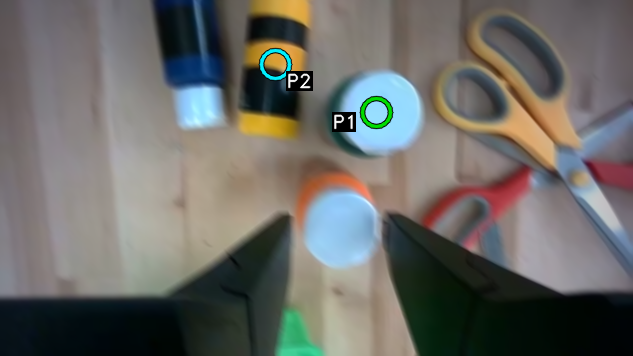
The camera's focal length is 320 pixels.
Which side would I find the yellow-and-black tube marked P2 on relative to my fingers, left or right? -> Left
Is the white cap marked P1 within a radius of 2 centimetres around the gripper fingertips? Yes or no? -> No
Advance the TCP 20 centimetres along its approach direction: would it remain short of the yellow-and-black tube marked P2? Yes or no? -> No
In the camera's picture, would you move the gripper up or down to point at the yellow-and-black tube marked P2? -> Up
